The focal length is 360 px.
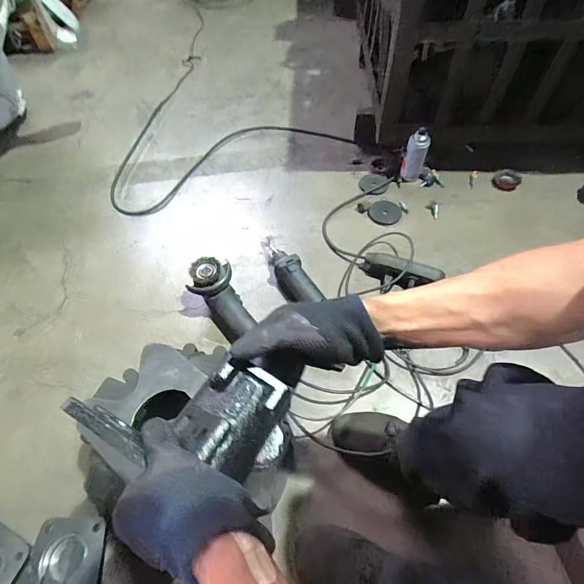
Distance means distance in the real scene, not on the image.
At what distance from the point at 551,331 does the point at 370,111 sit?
3.541ft

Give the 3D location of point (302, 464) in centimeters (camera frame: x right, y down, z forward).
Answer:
(2.0, 31.8, 67.3)

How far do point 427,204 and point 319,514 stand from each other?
81.4cm

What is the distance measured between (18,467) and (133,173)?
85.4 centimetres

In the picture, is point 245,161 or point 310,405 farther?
point 245,161

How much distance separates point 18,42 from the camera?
1.659 meters

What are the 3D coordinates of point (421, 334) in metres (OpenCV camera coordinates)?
(0.124, 0.041, 0.351)

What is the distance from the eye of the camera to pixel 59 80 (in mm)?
1576

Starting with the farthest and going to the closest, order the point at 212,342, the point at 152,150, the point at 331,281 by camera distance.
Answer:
the point at 152,150
the point at 331,281
the point at 212,342

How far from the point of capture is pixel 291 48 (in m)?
1.806

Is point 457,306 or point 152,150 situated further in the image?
point 152,150

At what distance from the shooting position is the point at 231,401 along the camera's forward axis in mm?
355

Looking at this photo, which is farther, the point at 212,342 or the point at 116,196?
the point at 116,196

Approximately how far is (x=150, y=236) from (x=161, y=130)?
53.0 centimetres

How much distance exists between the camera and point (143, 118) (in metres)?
1.375

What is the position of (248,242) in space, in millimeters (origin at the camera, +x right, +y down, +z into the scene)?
(-117, -133, 981)

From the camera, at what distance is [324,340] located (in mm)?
342

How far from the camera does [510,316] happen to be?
1.050ft

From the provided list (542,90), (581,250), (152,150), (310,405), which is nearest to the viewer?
(581,250)

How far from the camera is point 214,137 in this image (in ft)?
4.515

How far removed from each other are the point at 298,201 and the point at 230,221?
21.3 centimetres

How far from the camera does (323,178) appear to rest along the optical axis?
3.699 ft

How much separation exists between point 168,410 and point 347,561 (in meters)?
0.366
